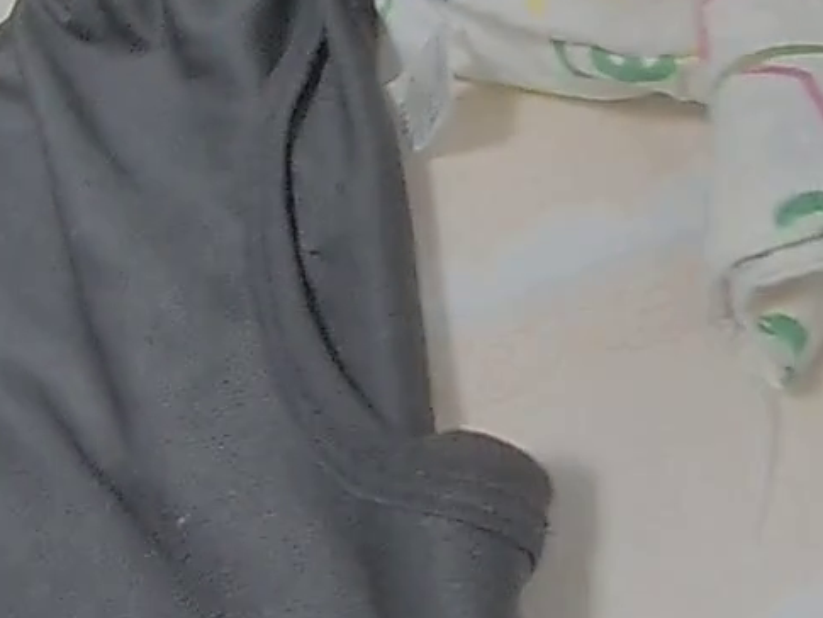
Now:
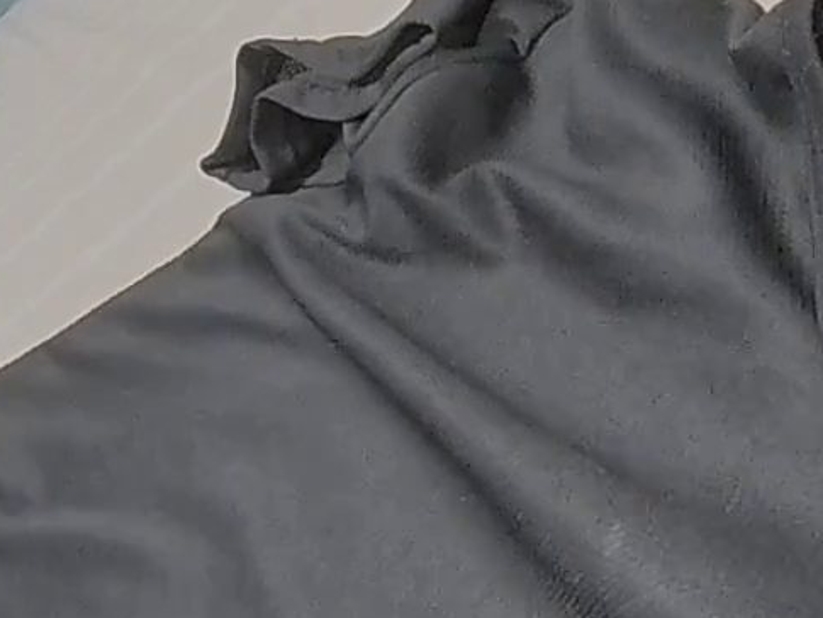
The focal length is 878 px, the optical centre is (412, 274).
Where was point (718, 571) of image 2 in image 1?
[146, 237]
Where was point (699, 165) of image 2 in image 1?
out of view
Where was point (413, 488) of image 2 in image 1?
[34, 189]
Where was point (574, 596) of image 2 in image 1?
[77, 252]
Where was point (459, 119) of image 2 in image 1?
out of view
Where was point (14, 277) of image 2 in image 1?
out of view
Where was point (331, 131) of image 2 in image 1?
out of view
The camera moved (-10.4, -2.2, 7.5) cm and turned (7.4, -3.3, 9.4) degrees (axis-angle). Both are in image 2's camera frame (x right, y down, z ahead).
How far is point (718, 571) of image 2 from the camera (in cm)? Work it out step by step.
Same point in image 1: (146, 237)
Lens distortion: too large to triangulate
Estimated depth ~ 14.1 cm
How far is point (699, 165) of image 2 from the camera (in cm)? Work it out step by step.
Same point in image 1: out of view, so can't triangulate
Estimated depth ~ 19.0 cm
